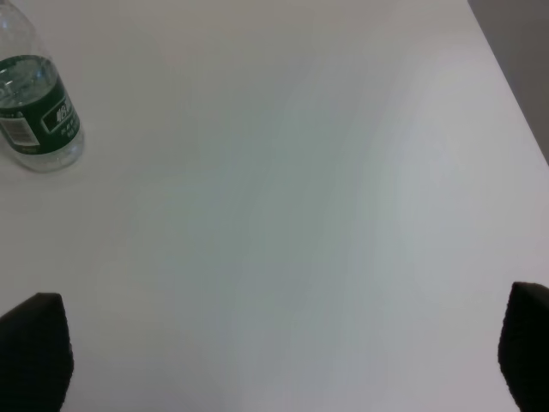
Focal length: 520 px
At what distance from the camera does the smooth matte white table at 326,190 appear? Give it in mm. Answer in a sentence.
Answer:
The camera is separated from the smooth matte white table at 326,190 by 425 millimetres.
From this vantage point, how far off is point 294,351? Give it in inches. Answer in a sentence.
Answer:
The distance from the camera to point 294,351 is 13.5 inches.
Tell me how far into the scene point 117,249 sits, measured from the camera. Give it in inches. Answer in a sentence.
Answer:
Looking through the camera, point 117,249 is about 15.4 inches away.
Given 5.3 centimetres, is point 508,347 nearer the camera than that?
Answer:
no
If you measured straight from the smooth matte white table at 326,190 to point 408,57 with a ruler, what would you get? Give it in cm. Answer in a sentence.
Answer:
Measured in 3D, the distance from the smooth matte white table at 326,190 to point 408,57 is 19.5 centimetres.
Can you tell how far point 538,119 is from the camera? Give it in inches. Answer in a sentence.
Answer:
Point 538,119 has a depth from the camera of 35.6 inches.
